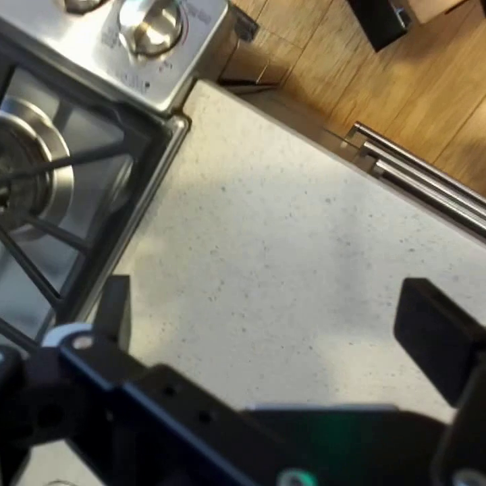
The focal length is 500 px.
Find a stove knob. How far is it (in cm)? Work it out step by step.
Pixel: (156, 36)
Opposite edges: (119, 28), (181, 28)
Size in the image = 181 - 119 = 62 px
Real size ≈ 5.1 cm
Depth = focal length * real size / size in the image = 500 * 5.1 / 62 = 41.1 cm
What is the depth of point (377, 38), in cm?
107.7
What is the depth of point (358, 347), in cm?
43.9
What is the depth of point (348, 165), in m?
0.405
